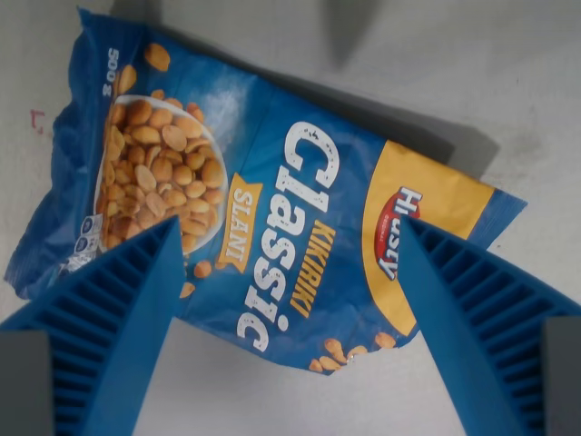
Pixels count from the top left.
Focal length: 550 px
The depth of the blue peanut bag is 27.6 cm.
